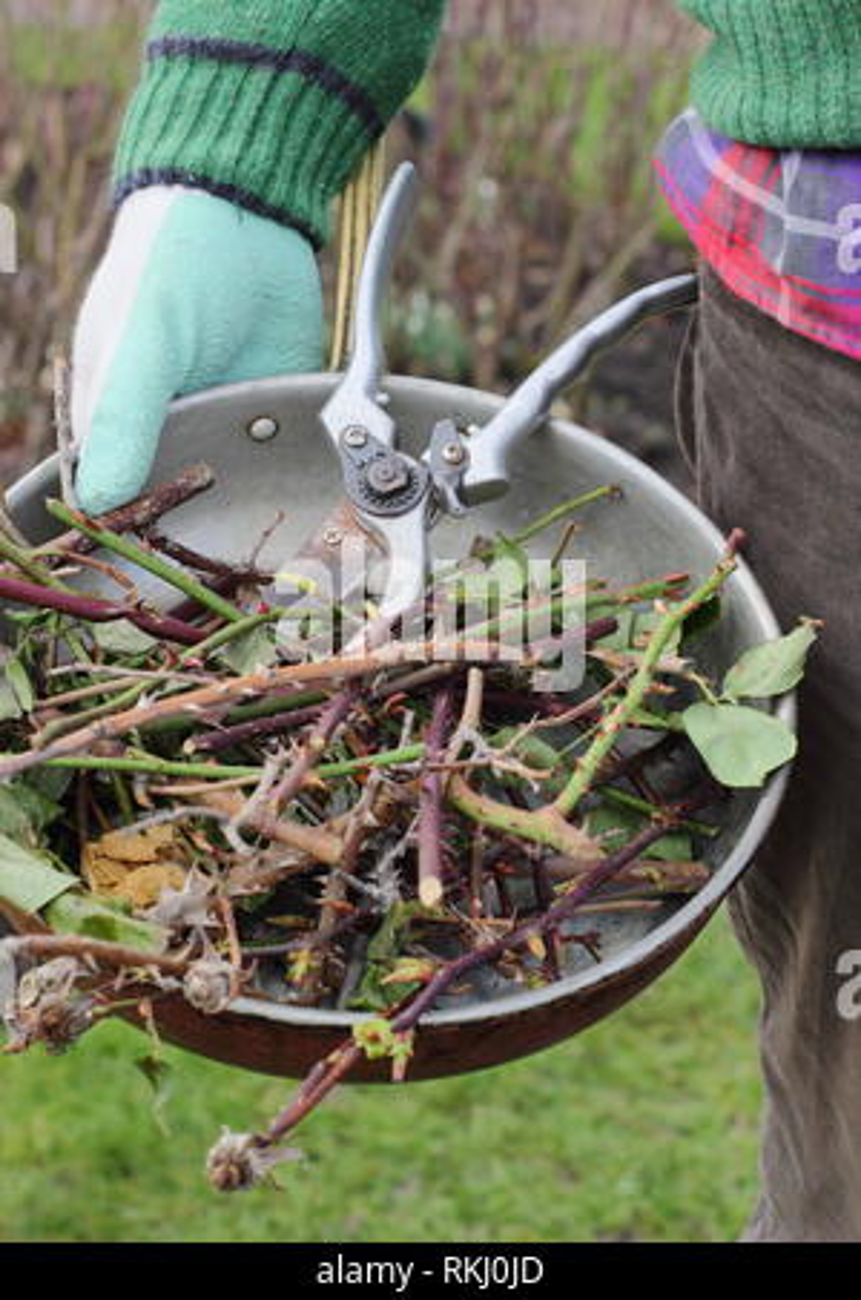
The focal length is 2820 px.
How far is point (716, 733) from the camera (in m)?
1.00
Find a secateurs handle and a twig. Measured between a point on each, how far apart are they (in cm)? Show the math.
Secateurs handle: at (368, 319), depth ≈ 112.4 cm
Twig: at (641, 687), depth ≈ 98.6 cm
Offset across the image ≈ 17.5 cm
Depth offset = 112.4 - 98.6 = 13.8 cm
Total distance = √(offset across the image² + depth offset²) = √(17.5² + 13.8²) = 22.3 cm
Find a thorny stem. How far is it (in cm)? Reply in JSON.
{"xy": [446, 982], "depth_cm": 93.7}
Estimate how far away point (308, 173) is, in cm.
117.5
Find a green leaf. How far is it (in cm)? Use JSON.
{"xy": [104, 922], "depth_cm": 93.9}
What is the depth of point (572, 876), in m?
1.01
